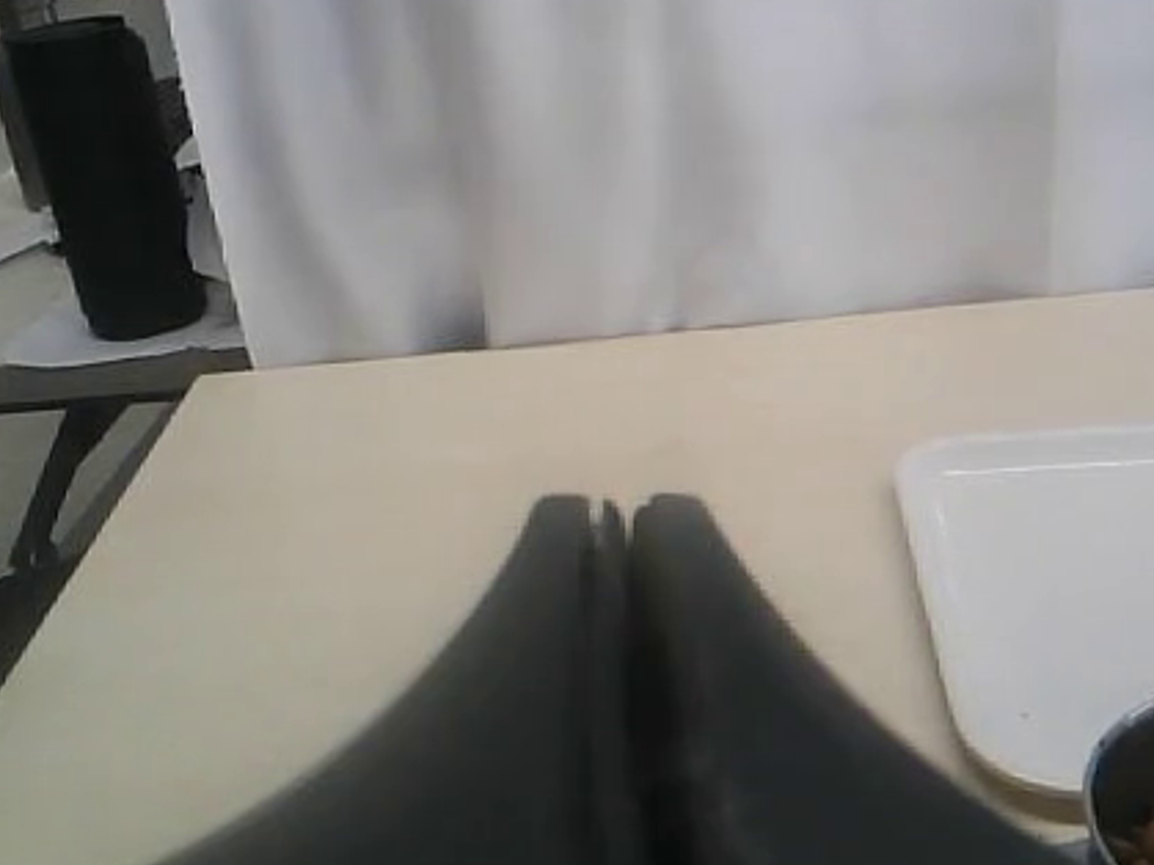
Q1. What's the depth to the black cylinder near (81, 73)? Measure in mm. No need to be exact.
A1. Approximately 815 millimetres

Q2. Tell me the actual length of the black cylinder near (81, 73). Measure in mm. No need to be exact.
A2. Approximately 198 millimetres

